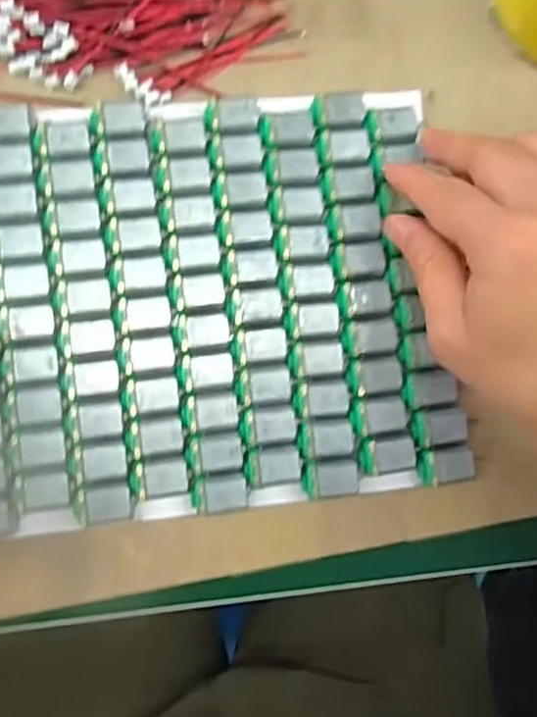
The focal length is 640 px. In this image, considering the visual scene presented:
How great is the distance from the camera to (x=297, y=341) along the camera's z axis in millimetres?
316

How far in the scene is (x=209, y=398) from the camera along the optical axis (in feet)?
1.026

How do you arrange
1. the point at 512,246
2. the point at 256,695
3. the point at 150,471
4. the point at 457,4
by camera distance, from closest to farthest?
the point at 512,246, the point at 150,471, the point at 457,4, the point at 256,695

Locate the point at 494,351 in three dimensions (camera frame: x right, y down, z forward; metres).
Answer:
(0.087, -0.003, 0.245)

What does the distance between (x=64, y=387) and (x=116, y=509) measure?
62 millimetres

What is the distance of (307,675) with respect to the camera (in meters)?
0.470

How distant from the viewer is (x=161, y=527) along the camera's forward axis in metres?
0.324

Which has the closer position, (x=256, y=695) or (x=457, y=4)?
(x=457, y=4)

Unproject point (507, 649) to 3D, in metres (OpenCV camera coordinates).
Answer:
(0.418, 0.506, 1.151)

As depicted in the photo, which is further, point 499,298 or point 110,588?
point 110,588

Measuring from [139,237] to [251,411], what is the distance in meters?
0.100

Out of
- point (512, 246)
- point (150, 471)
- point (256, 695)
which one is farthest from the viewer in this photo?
point (256, 695)

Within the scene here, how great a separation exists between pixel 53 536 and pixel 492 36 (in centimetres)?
35.0

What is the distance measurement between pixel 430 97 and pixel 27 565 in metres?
0.315

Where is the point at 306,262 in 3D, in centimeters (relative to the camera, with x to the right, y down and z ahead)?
(1.9, -4.8, 31.8)

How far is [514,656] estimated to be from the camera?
1145 millimetres

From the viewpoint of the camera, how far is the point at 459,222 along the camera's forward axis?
0.815ft

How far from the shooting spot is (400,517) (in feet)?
1.098

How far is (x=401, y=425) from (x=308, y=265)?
91 millimetres

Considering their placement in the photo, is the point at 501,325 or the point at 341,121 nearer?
the point at 501,325

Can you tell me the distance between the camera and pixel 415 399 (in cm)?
32.1

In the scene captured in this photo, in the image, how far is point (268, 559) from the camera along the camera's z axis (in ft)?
1.081

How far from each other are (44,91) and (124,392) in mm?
158
